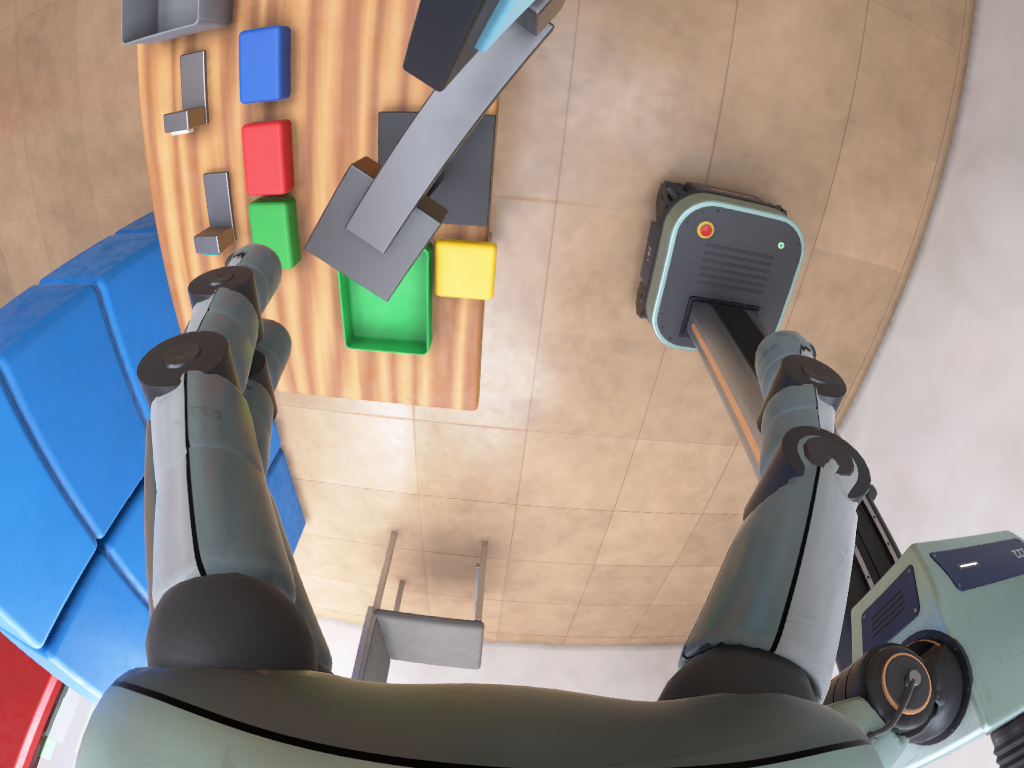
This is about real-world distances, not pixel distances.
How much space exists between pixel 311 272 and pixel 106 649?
3.698 feet

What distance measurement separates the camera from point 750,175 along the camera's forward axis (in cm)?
131.1

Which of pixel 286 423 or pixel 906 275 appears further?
pixel 286 423

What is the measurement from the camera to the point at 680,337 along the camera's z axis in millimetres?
1377

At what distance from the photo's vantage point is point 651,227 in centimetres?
138.4

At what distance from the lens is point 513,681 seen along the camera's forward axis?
282.5 cm

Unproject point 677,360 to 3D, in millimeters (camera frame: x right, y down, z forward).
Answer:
(598, -85, 1715)

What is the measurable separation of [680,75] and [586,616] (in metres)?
2.847

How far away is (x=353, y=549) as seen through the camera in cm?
248.5

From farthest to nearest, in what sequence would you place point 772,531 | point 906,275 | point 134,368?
point 906,275 > point 134,368 > point 772,531

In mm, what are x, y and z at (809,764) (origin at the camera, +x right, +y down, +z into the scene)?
(25, 32, 27)

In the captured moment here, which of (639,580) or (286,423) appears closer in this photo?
(286,423)

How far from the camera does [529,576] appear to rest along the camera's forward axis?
254.4cm

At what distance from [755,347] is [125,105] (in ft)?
7.102

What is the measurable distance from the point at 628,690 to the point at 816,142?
322.3 centimetres

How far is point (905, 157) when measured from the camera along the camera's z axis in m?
1.187

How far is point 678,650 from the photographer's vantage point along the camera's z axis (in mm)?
3044

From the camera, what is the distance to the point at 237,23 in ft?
1.633

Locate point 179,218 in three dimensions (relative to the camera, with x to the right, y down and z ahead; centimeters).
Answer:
(-56.5, -28.1, 67.4)

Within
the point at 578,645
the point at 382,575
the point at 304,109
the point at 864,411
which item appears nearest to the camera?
the point at 304,109

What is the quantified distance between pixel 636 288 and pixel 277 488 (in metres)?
1.699

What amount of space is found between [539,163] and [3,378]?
145.3 cm
